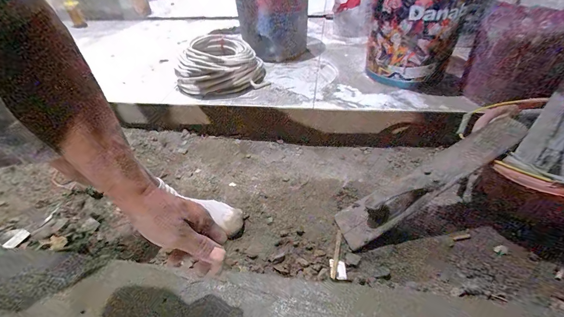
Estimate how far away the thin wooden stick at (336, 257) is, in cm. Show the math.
Edges: (340, 230), (332, 279)
Real size ≈ 11.3 cm
Size in the image = √((340 − 332)² + (279 − 230)²) = 50 px
Focal length ≈ 280 px
Depth = focal length × real size ÷ size in the image = 280 × 11.3 ÷ 50 = 63.3 cm
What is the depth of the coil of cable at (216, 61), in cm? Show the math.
Edges: (173, 68), (265, 68)
Real size ≈ 32.6 cm
Size in the image = 265 − 173 = 92 px
Depth = focal length × real size ÷ size in the image = 280 × 32.6 ÷ 92 = 99.2 cm
